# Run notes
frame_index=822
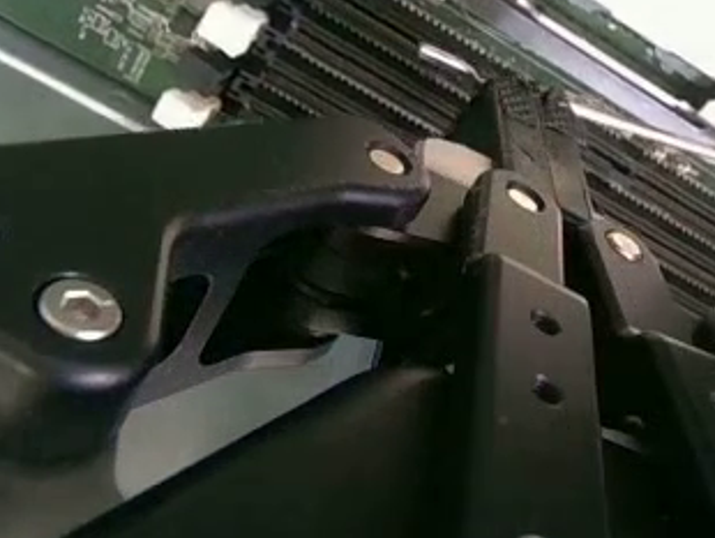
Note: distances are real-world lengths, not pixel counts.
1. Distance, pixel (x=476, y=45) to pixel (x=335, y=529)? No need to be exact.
11 centimeters
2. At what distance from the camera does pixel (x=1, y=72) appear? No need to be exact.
17 centimeters
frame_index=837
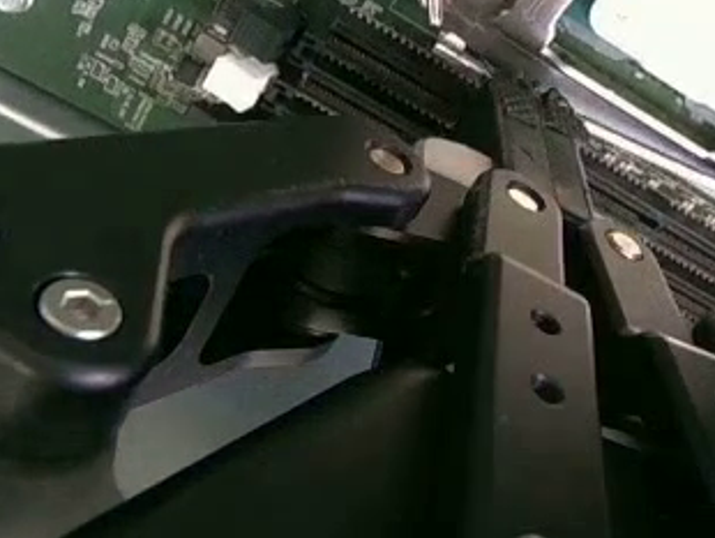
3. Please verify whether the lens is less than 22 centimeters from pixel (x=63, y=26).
Yes
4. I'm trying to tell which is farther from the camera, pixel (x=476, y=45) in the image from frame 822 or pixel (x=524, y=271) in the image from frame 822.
Pixel (x=476, y=45) in the image from frame 822
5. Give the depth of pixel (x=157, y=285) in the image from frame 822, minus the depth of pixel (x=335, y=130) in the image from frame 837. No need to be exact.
-3 centimeters
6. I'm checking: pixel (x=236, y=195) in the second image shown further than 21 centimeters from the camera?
No
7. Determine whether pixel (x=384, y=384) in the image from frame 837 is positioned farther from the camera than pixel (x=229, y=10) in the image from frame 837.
No
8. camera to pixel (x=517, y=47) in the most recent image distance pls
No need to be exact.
15 centimeters
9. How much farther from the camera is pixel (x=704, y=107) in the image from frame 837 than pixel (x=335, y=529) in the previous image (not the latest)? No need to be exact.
8 centimeters
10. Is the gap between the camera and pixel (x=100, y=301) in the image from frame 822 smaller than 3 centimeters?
No
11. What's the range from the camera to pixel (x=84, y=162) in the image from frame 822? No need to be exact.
9 centimeters
